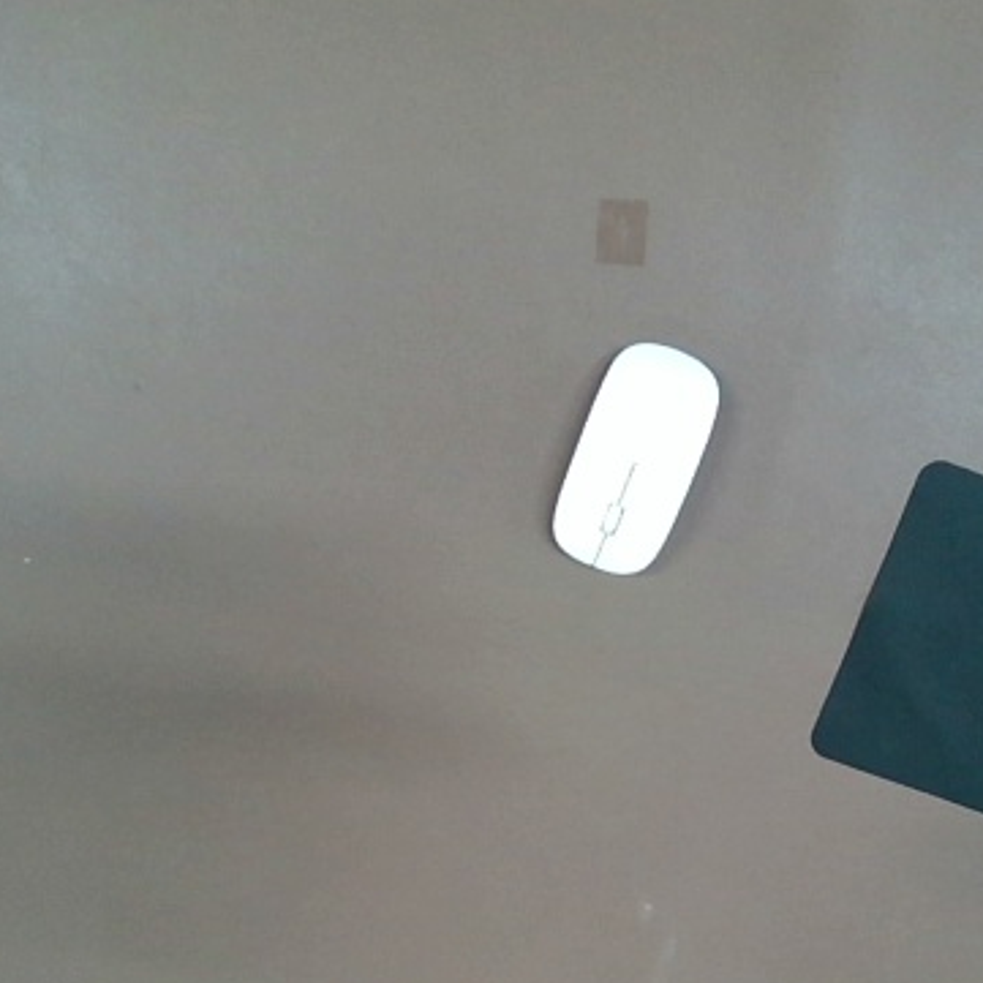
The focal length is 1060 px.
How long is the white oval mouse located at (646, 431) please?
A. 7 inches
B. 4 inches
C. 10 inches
B

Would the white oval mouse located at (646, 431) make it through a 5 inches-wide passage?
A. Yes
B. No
A

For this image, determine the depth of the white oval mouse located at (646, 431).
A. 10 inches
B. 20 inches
B

